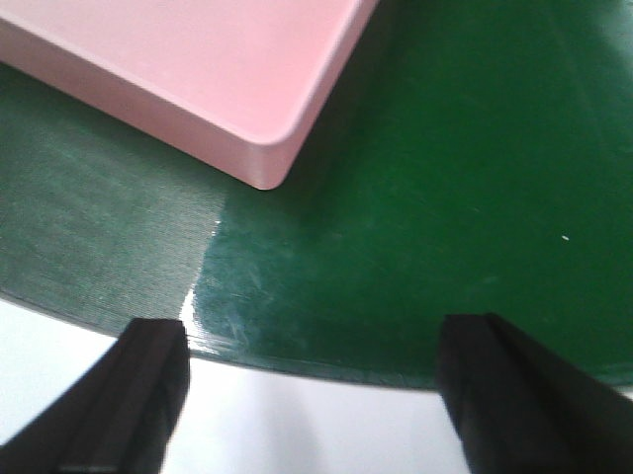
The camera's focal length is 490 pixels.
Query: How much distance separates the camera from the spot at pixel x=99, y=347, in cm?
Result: Close to 24.0 cm.
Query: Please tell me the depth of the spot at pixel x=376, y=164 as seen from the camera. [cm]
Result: Maybe 31.0 cm.
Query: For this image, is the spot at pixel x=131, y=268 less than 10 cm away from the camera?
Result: No
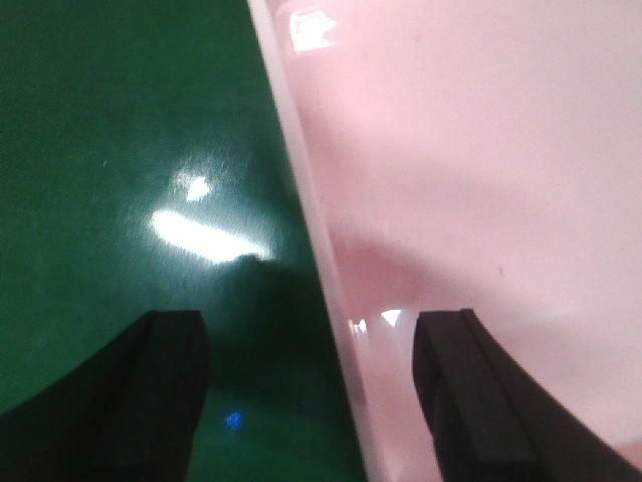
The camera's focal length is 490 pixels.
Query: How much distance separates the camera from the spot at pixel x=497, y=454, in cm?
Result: Close to 7.1 cm.
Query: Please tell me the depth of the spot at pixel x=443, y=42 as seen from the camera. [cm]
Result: Maybe 22.5 cm.
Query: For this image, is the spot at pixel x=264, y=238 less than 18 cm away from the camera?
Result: No
